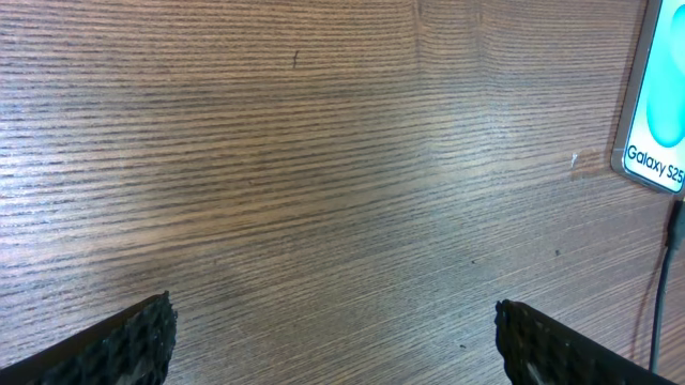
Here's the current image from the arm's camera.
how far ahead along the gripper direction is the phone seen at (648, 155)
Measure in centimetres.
about 13.7 cm
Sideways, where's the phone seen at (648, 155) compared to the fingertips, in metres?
0.195 m to the right
